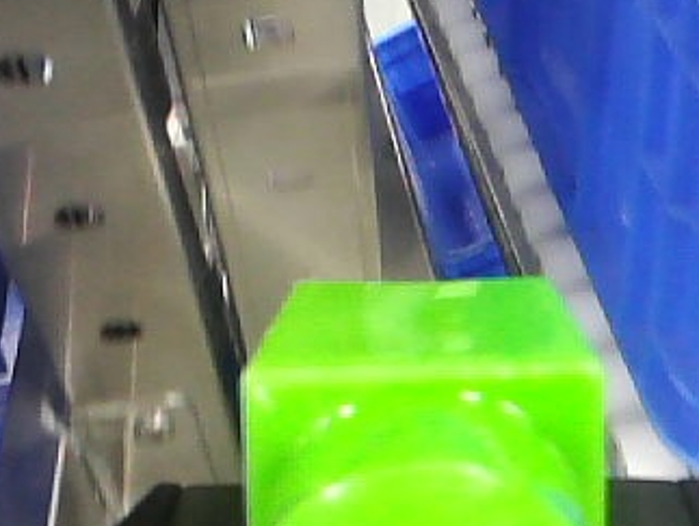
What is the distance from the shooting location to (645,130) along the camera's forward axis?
346mm

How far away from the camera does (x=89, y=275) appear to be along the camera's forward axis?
0.304 meters

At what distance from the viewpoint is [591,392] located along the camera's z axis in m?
0.094

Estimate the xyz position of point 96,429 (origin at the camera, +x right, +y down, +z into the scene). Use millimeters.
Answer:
(-81, 54, 352)

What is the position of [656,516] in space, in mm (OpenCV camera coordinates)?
(29, 24, 101)

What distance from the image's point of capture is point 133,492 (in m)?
0.373

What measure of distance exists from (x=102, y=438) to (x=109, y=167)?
113 mm

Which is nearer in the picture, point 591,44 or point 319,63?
point 319,63

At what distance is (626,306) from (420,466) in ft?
1.034

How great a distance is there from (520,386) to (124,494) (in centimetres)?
29.9

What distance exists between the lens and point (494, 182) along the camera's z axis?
0.504 meters

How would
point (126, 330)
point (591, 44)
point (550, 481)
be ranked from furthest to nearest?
1. point (591, 44)
2. point (126, 330)
3. point (550, 481)

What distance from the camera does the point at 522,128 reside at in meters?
0.528

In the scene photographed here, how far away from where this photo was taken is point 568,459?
0.095 metres

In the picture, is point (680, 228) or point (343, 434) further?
point (680, 228)

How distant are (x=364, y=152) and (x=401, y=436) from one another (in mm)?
209

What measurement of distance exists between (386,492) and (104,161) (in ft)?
0.676

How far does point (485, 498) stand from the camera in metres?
0.085

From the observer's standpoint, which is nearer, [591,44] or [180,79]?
[180,79]

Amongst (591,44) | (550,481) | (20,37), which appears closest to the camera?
(550,481)

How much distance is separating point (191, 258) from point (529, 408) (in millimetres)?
220

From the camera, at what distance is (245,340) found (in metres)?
0.351

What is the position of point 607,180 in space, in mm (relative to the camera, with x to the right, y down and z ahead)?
(97, -31, 396)
